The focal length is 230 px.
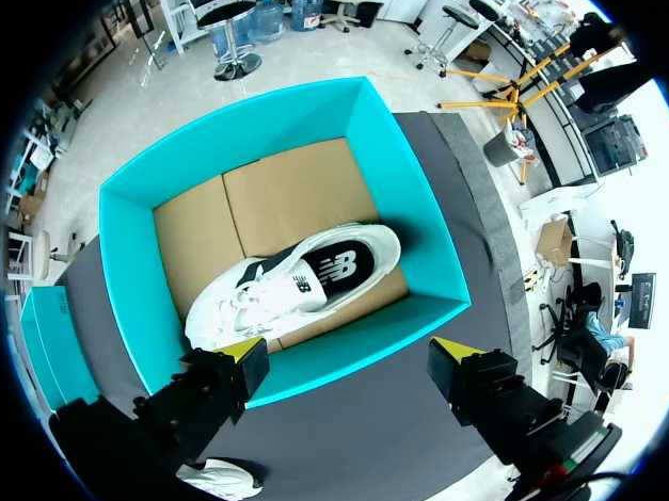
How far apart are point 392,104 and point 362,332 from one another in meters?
1.545

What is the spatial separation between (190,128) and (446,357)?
0.294 meters

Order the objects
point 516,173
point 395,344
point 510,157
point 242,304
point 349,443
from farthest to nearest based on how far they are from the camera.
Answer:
point 516,173, point 510,157, point 349,443, point 242,304, point 395,344

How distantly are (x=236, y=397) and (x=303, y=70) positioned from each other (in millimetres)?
1790

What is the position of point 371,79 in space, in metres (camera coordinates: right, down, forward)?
(0.247, -1.269, 1.285)

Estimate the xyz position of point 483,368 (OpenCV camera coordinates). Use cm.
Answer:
(5.4, 4.3, 6.0)

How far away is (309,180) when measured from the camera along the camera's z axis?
328 millimetres

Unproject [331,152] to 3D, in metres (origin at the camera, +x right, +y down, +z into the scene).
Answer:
(-0.007, -0.157, 0.337)

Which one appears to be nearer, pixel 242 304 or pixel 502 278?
pixel 242 304

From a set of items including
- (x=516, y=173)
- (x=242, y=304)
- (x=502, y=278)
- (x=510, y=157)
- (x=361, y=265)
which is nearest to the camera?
(x=242, y=304)

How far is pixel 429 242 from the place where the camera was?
0.239 meters

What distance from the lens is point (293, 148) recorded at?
1.080ft

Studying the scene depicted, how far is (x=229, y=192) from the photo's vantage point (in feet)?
1.015

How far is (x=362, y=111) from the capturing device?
0.837ft

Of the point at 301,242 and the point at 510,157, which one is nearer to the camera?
the point at 301,242

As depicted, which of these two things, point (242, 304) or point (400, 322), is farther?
point (400, 322)

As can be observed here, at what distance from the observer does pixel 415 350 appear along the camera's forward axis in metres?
0.331

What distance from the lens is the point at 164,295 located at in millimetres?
262

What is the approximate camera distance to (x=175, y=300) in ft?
0.922

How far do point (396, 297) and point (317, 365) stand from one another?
16.9cm

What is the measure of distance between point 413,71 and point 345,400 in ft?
7.033

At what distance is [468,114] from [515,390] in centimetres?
205.1

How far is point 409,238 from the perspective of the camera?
11.06 inches
